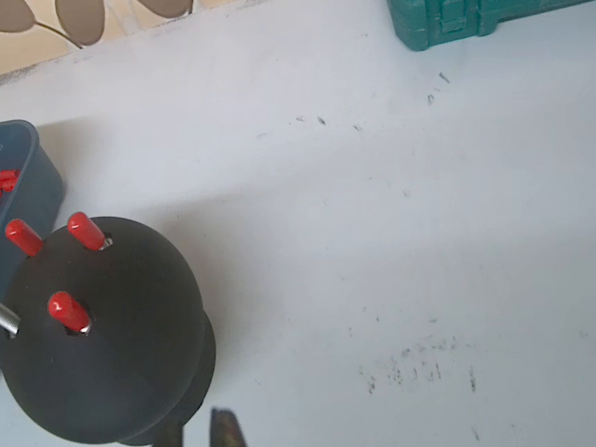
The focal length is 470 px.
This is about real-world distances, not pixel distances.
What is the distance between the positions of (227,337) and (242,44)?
30.4cm

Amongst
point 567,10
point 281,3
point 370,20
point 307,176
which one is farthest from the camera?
point 281,3

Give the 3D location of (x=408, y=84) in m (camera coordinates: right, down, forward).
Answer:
(0.086, -0.108, 0.407)

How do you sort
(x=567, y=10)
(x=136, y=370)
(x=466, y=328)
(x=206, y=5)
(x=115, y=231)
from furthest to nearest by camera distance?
1. (x=206, y=5)
2. (x=567, y=10)
3. (x=466, y=328)
4. (x=115, y=231)
5. (x=136, y=370)

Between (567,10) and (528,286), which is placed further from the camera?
(567,10)

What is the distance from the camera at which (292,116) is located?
0.42 m

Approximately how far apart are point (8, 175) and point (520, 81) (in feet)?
1.54

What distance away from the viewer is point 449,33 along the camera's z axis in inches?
16.28

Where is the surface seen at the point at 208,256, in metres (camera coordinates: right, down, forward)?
(-0.070, 0.023, 0.358)

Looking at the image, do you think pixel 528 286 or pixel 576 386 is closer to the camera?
pixel 576 386

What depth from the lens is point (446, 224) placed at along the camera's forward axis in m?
0.34

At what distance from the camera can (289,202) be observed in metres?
0.37

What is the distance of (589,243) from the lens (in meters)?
0.31

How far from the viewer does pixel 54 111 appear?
20.14 inches

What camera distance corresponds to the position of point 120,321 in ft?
0.77

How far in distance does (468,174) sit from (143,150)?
278 millimetres

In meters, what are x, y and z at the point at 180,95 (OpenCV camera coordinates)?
(-0.124, -0.126, 0.470)

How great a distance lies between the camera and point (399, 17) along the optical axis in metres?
0.40

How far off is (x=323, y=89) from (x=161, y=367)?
27.5cm

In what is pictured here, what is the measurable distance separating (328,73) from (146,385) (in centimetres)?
30.3

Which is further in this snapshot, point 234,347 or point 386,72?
point 386,72

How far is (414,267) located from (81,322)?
0.675ft

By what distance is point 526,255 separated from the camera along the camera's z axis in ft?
1.04
